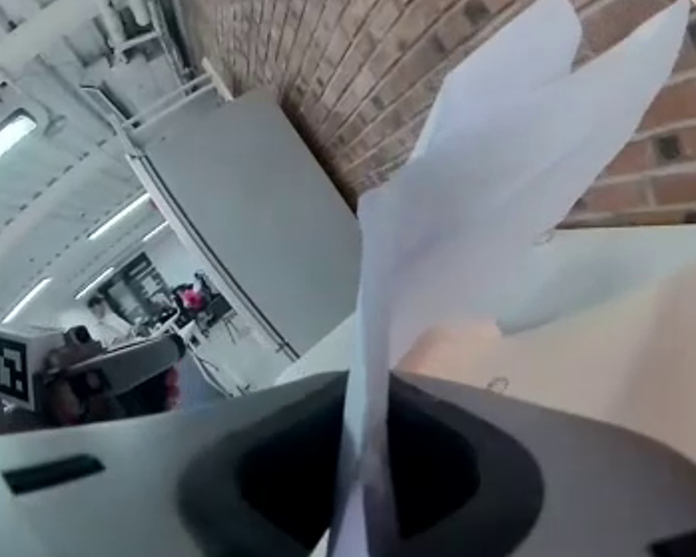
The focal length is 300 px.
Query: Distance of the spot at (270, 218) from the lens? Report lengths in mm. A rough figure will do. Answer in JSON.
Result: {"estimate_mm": 1021}
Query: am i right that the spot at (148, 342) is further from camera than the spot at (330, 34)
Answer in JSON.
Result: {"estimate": false}
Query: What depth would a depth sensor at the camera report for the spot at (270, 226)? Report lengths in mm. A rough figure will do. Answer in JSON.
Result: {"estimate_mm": 1024}
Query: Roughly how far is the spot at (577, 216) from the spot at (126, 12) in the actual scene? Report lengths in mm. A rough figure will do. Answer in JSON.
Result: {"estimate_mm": 2341}
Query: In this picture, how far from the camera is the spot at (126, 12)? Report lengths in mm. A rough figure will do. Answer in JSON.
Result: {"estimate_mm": 1134}
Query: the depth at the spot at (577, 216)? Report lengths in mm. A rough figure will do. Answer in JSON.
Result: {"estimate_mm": 441}
